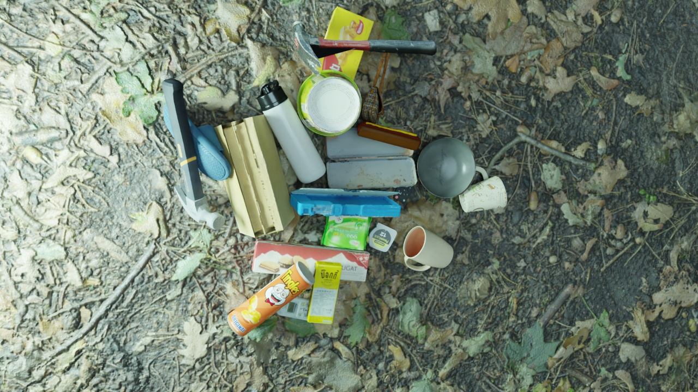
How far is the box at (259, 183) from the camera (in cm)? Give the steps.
Endpoints: (238, 120), (269, 233)
True size ~ 25.7 cm
Apparent size = sqrt((269 - 238)**2 + (233 - 120)**2) = 117 px
Focal length ~ 500 px
Distance = focal length * true size / apparent size = 500 * 25.7 / 117 = 109.8 cm
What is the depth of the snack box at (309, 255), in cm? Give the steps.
Endpoints: (253, 256), (368, 267)
True size ~ 27.3 cm
Apparent size = sqrt((368 - 253)**2 + (267 - 256)**2) = 116 px
Distance = focal length * true size / apparent size = 500 * 27.3 / 116 = 117.7 cm
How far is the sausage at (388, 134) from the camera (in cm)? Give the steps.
Endpoints: (356, 126), (420, 143)
True size ~ 15.3 cm
Apparent size = sqrt((420 - 356)**2 + (143 - 126)**2) = 66 px
Distance = focal length * true size / apparent size = 500 * 15.3 / 66 = 115.9 cm
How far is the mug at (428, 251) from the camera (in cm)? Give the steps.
Endpoints: (402, 249), (453, 249)
True size ~ 12.5 cm
Apparent size = 453 - 402 = 51 px
Distance = focal length * true size / apparent size = 500 * 12.5 / 51 = 122.5 cm
